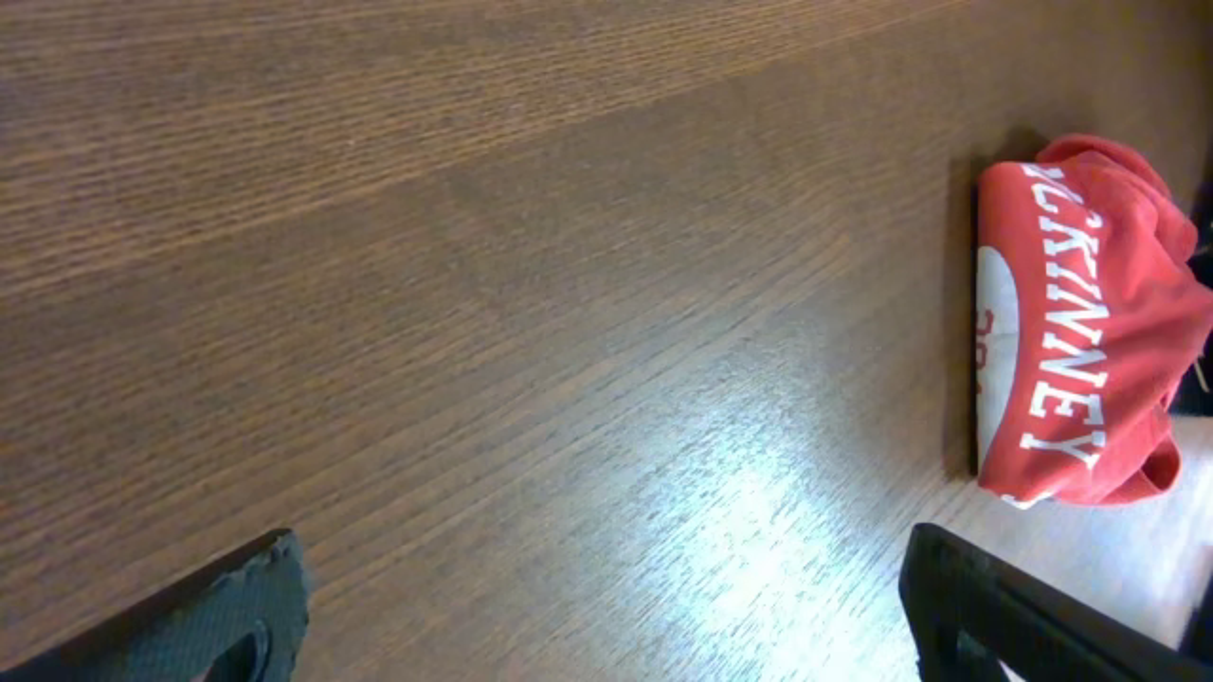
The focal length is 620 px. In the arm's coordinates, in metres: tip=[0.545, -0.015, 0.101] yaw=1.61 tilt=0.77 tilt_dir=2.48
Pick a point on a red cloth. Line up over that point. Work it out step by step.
Red cloth: at (1092, 302)
Where the gripper would land: (414, 482)
Offset right in the picture ≈ 0.385 m
Offset up in the picture ≈ 0.087 m
Picture right, in the arm's axes = (cos(yaw), sin(yaw)) = (cos(1.61), sin(1.61)) = (-0.039, 0.999)
Picture up, in the arm's axes = (-sin(yaw), cos(yaw)) = (-0.999, -0.039)
Move = offset right × picture right + offset up × picture up = 0.385 × (-0.039, 0.999) + 0.087 × (-0.999, -0.039) = (-0.102, 0.381) m
Target = tip + move = (0.545, -0.015) + (-0.102, 0.381) = (0.443, 0.366) m
Distance to move = √((-0.102)² + 0.381²) = 0.394 m
Already lined up (within 0.02 m)? 0.394 ≥ 0.02, so no
